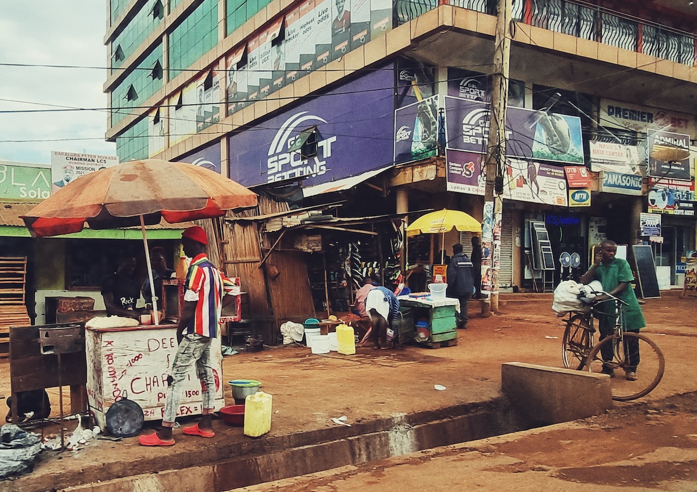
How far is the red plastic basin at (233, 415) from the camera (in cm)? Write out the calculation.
Opposite edges: (220, 413), (244, 413)
Physical span ~ 23.7 cm
Span in pixels = 244 - 220 = 24 px
Focal length ~ 570 px
Depth = focal length * physical span / span in pixels = 570 * 23.7 / 24 = 562.9 cm
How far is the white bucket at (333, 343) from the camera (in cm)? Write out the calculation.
Opposite edges: (331, 331), (334, 351)
Physical span ~ 37.8 cm
Span in pixels = sqrt((334 - 331)**2 + (351 - 331)**2) = 20 px
Depth = focal length * physical span / span in pixels = 570 * 37.8 / 20 = 1077.3 cm
